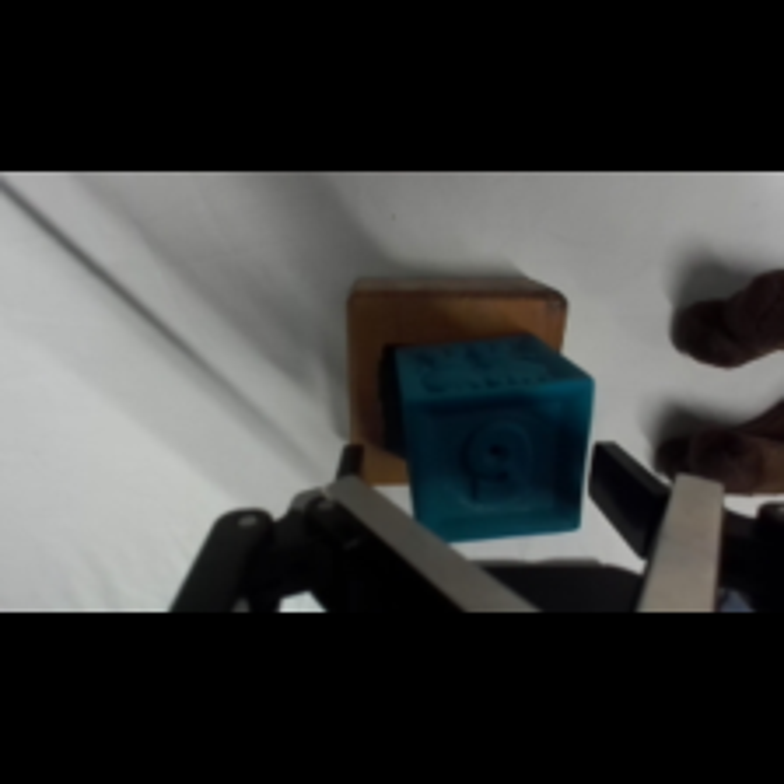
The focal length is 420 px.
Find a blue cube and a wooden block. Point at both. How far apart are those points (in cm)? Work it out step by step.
Blue cube: pixel (495, 432), depth ≈ 13.3 cm
Wooden block: pixel (383, 313), depth ≈ 16.5 cm
Difference across the image ≈ 5.7 cm
Depth difference = 16.5 - 13.3 = 3.2 cm
Straight-line distance = sqrt(difference across the image^2 + depth difference^2) = sqrt(5.7^2 + 3.2^2) = 6.5 cm
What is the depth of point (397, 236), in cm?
18.9
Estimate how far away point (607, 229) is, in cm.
19.1
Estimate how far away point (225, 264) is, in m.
0.191
